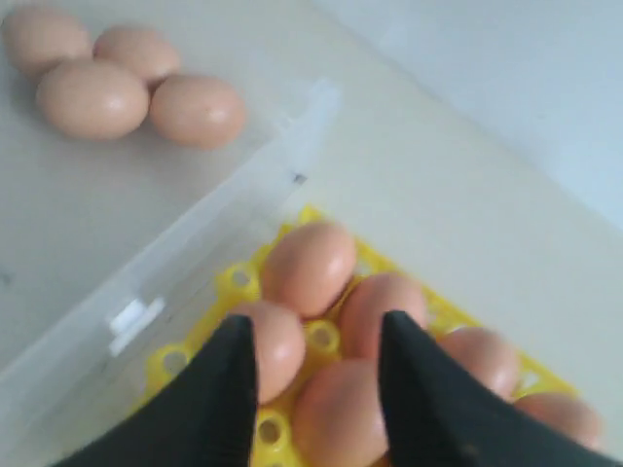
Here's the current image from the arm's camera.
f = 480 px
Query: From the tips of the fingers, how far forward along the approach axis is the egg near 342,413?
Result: 4.9cm
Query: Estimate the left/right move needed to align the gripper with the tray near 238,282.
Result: Left by 3.5cm
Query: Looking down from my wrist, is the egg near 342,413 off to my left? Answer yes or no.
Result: No
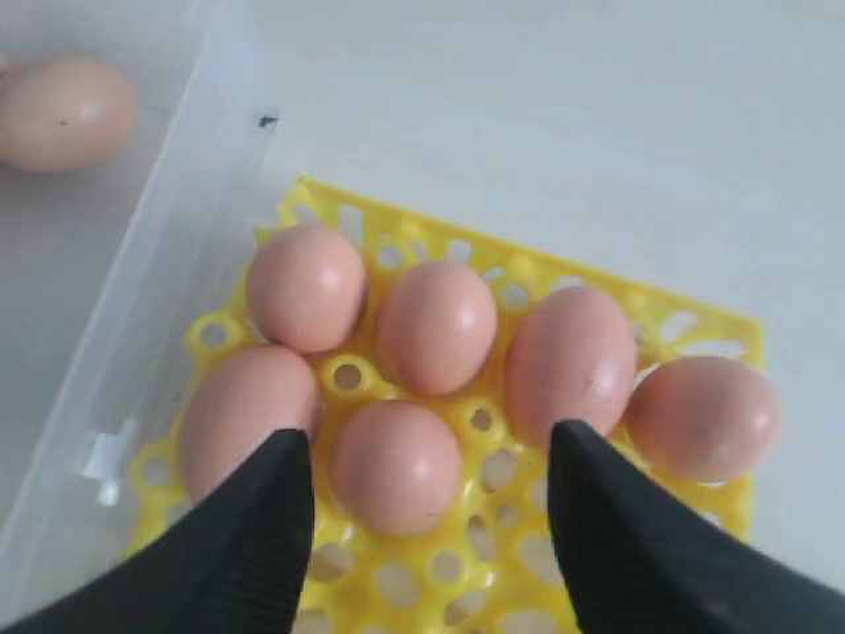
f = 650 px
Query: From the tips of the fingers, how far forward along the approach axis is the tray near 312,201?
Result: 16.0cm
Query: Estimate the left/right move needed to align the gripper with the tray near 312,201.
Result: Left by 4.4cm
